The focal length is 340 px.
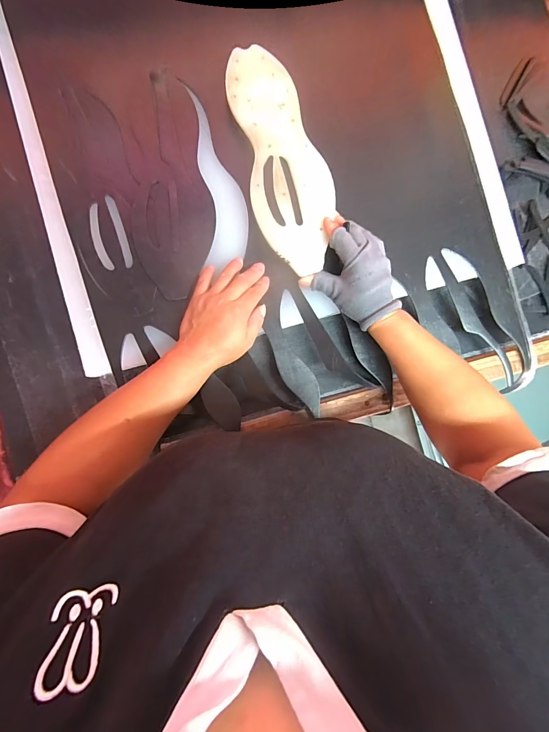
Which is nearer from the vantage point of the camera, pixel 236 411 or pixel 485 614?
pixel 485 614

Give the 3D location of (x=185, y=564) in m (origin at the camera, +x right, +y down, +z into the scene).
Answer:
(-0.045, 0.100, 0.169)

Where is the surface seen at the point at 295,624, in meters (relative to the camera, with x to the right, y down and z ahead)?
(0.009, 0.113, 0.148)

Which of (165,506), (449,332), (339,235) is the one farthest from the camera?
(449,332)

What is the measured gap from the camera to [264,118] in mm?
406

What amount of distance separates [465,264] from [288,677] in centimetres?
48.4

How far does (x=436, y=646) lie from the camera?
142mm

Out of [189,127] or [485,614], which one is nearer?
[485,614]

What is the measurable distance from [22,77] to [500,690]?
2.160ft

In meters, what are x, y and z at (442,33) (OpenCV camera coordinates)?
(0.236, -0.466, 0.472)

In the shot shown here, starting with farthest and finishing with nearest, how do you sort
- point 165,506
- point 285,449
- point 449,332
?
point 449,332
point 285,449
point 165,506

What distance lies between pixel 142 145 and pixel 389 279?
1.102 ft

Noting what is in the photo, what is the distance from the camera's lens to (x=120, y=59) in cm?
40.6

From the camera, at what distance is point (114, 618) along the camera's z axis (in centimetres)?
15.3

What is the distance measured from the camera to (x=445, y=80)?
471 mm

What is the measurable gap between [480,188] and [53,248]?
1.842 feet

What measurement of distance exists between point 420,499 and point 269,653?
0.114 metres

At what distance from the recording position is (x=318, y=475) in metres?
0.215

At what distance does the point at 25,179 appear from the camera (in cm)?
40.9

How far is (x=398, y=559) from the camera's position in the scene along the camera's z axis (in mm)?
171

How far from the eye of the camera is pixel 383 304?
0.388m

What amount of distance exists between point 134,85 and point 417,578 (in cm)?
55.6
